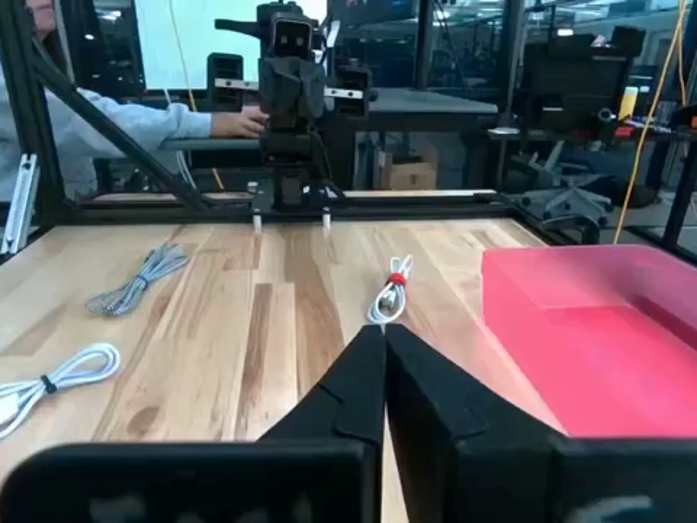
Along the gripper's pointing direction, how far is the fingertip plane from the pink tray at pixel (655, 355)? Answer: It's 0.270 meters.
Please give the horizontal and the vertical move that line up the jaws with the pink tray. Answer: It needs 0.272 meters to the right and 0.170 meters down.
